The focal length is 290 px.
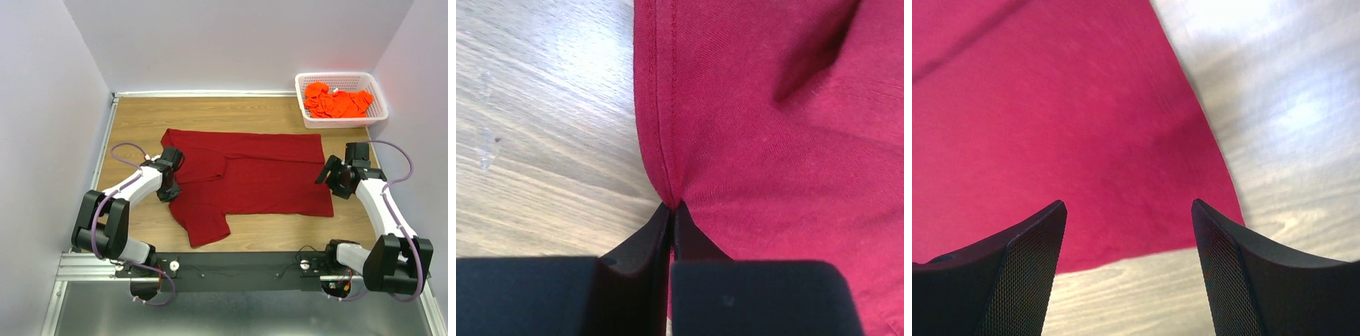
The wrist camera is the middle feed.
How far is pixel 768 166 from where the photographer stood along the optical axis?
0.142 meters

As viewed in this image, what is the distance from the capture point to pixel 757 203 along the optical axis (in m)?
0.153

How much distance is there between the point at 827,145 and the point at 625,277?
0.125 metres

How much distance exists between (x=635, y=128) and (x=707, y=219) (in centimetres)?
6.3

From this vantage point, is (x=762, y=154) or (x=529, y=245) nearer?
(x=762, y=154)

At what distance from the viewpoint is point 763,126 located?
0.132 metres

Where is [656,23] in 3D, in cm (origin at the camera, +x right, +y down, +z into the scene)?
(-0.9, -5.5, 11.1)

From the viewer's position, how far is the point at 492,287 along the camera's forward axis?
0.032 metres

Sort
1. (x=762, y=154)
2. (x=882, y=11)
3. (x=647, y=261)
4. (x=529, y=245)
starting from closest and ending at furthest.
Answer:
(x=647, y=261) → (x=882, y=11) → (x=762, y=154) → (x=529, y=245)

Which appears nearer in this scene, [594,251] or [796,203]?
[796,203]

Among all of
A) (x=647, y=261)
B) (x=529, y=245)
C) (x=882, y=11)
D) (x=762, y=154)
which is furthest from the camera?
(x=529, y=245)

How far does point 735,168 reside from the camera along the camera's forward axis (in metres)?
0.143

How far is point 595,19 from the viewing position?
11.1 centimetres

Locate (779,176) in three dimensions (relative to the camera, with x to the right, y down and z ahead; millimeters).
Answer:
(50, 4, 144)

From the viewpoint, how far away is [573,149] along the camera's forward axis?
0.466ft

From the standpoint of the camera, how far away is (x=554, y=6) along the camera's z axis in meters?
0.110

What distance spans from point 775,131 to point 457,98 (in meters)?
0.144

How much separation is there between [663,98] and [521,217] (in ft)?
0.361

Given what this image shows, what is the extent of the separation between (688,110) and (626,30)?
4.0 cm

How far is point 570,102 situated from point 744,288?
4.73 inches

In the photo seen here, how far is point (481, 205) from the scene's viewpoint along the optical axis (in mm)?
163

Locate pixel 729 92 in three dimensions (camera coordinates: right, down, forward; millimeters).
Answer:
(21, -33, 125)
